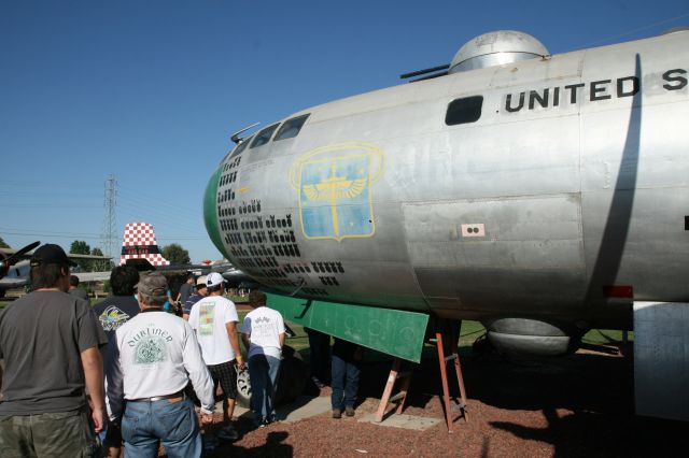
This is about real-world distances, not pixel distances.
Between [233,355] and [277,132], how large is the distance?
3.23 metres

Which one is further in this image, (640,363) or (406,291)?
(406,291)

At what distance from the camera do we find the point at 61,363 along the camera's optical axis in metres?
3.32

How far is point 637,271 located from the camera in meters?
4.84

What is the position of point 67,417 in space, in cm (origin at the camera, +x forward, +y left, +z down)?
(328, 178, 121)

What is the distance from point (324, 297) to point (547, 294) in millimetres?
3095

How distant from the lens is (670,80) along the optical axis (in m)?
4.70

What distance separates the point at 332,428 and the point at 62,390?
411 cm

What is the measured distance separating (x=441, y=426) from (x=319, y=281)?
8.19 feet

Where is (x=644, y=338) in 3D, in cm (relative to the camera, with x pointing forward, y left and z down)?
(483, -282, 103)

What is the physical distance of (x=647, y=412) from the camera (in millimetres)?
4691

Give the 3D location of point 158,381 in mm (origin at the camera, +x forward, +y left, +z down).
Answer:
(3586, 1299, 1066)

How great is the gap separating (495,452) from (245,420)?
3393 millimetres

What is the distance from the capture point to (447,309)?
6.32 metres

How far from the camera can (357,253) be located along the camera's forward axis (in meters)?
6.27

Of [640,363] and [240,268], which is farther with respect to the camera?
[240,268]

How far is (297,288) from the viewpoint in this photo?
7.46 metres

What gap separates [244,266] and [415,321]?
9.70 feet

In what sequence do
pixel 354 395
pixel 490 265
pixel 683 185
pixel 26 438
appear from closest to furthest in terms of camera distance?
1. pixel 26 438
2. pixel 683 185
3. pixel 490 265
4. pixel 354 395

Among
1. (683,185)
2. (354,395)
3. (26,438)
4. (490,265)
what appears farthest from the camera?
(354,395)

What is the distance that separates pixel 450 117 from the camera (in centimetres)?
570

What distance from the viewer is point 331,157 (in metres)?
6.41

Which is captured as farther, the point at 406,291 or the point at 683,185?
the point at 406,291
